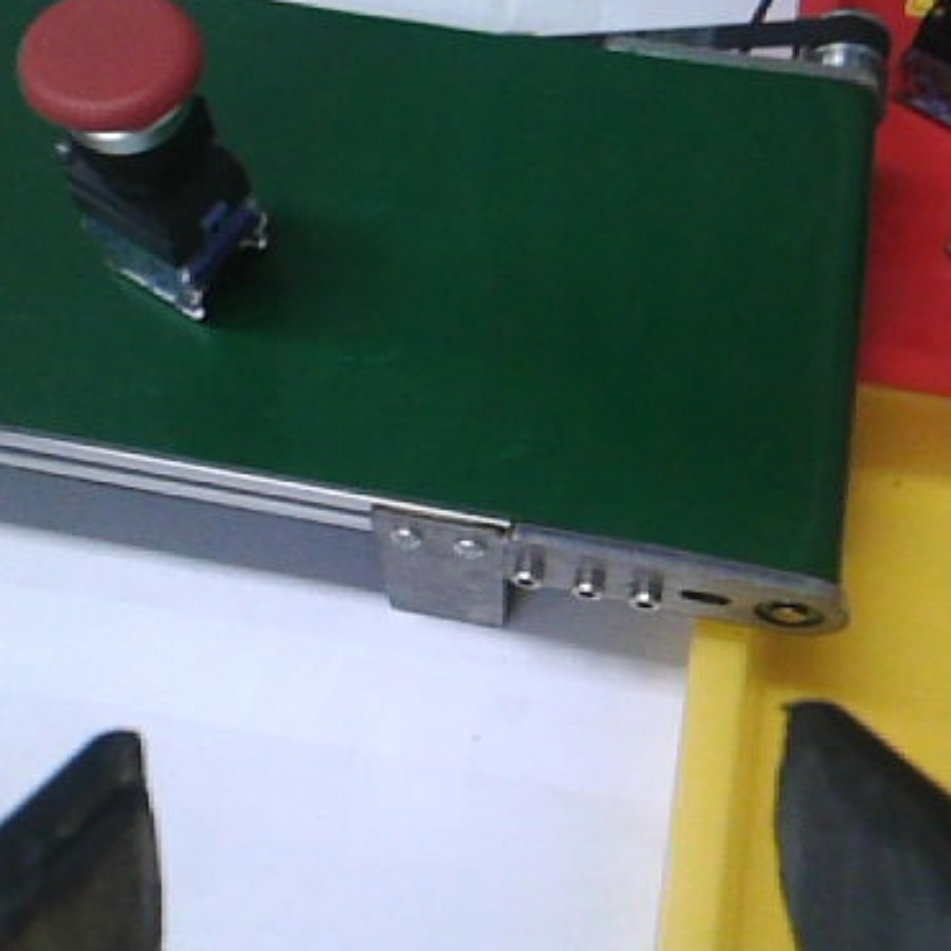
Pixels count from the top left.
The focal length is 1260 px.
- The red button at <111, 57>: left or right of the hand? Tell me briefly.
- Left, I think.
- Is the gap between the fingertips and the metal bracket at <442, 557> smaller than 10 centimeters?
- no
- Along the approach axis only, how far from the fingertips to the red button at <111, 57> in centimeters? Tell me briefly.
- 17.6 centimeters or so.
- vertical distance from gripper axis to the red button at <111, 57> (end-effector frame) in centimeters? Tell me briefly.
- Looks like 5.9 centimeters up.
